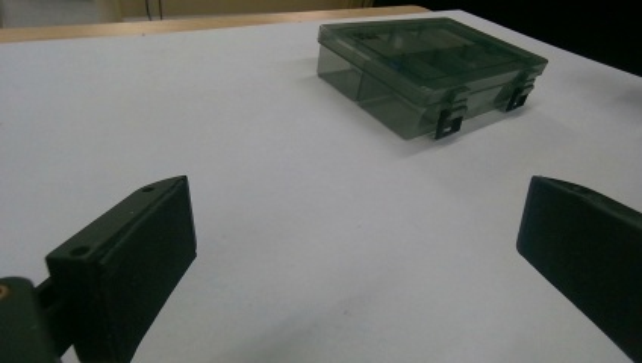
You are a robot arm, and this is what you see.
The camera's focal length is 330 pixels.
How far from the box near (x=427, y=71) is point (x=159, y=224)?
A. 0.248 m
B. 0.497 m
Answer: A
Would you say point (x=347, y=188) is behind the box near (x=427, y=71), depth-wise, from the camera's view?
A. No
B. Yes
Answer: A
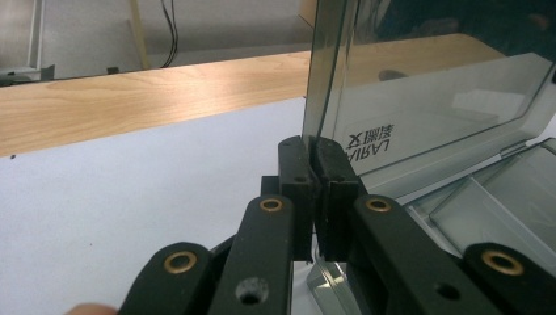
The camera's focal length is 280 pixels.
How far from point (x=51, y=298) is point (x=186, y=219)?
A. 0.064 m
B. 0.025 m
C. 0.015 m
D. 0.040 m
Answer: A
Would you say point (x=63, y=100) is behind point (x=439, y=284), depth-wise, from the camera's view?
A. Yes
B. No
Answer: A
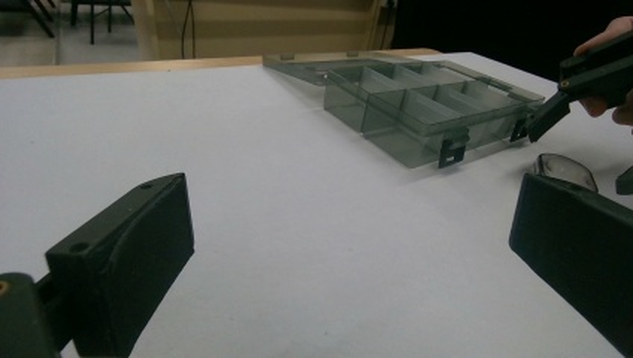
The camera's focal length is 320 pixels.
How far from point (x=450, y=231) is the box near (x=418, y=105)?
A. 0.190 m
B. 0.133 m
Answer: B
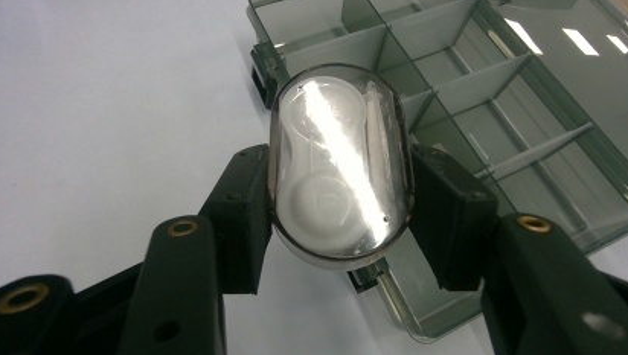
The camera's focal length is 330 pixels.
How far from point (x=340, y=314) is point (x=429, y=302)?
A. 0.045 m
B. 0.066 m
Answer: A
